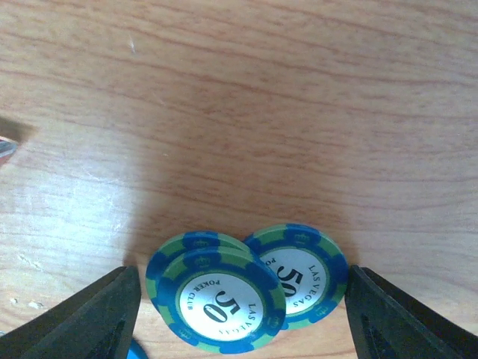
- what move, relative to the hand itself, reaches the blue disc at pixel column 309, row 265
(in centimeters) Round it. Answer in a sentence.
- My fingers reach the blue disc at pixel column 309, row 265 once I move 2 cm right, 1 cm up and 0 cm back.
